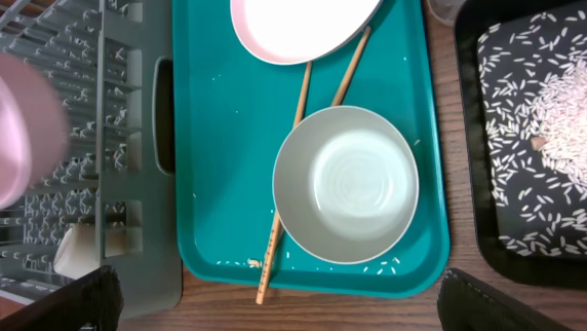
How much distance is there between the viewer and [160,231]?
0.396 metres

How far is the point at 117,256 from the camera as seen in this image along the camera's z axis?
0.354 m

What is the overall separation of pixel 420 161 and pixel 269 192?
0.150 meters

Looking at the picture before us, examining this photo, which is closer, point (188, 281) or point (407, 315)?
point (407, 315)

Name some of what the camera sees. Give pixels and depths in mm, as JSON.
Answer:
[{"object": "black tray", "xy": [495, 226], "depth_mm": 237}]

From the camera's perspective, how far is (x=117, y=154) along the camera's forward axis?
375 millimetres

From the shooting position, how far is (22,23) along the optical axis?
59.1 centimetres

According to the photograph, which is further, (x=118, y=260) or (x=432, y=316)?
(x=118, y=260)

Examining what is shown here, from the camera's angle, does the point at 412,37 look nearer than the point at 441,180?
No

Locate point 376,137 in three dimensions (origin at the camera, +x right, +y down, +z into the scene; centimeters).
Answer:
(6.8, -2.3, 28.1)

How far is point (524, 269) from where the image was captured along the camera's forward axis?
212 millimetres

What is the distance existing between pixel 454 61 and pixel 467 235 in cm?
13.2

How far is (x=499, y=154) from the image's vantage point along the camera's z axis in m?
0.240

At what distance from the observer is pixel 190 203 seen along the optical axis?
405 mm

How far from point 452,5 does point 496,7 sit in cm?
3.4

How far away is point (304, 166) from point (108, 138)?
0.754ft

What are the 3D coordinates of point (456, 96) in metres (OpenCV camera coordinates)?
(0.124, -0.053, 0.259)

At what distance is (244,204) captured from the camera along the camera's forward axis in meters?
0.362
